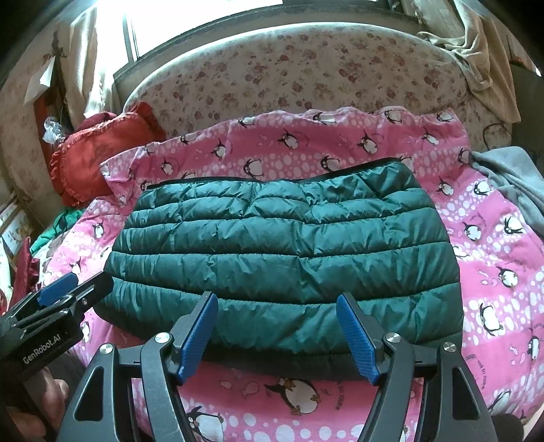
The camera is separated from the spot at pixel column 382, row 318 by 0.15 metres.
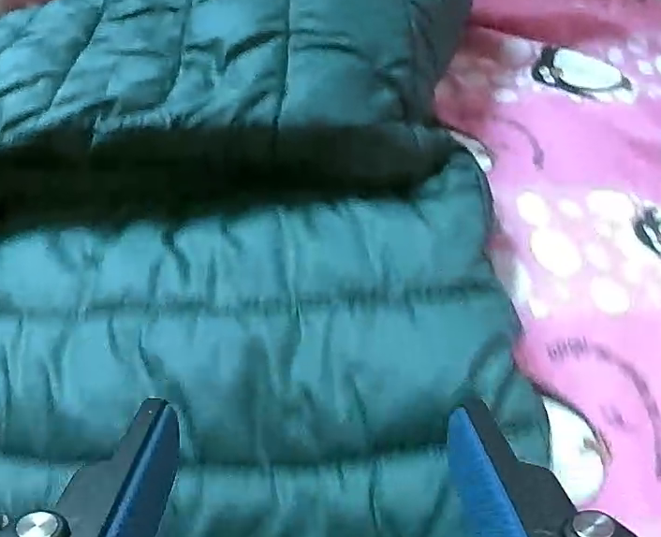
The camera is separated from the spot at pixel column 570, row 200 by 0.22 metres.
